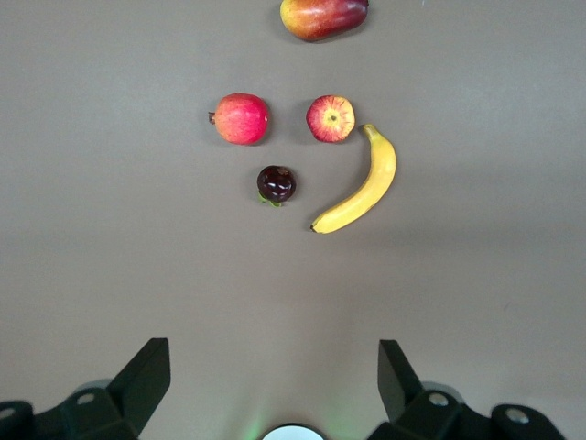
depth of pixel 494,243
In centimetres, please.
61.0 cm
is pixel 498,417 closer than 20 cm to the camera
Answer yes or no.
yes
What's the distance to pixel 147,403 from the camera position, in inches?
5.1 in
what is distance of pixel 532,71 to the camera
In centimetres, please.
54.1 cm
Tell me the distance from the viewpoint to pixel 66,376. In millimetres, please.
701 mm
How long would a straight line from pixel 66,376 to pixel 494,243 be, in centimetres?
85.1 cm
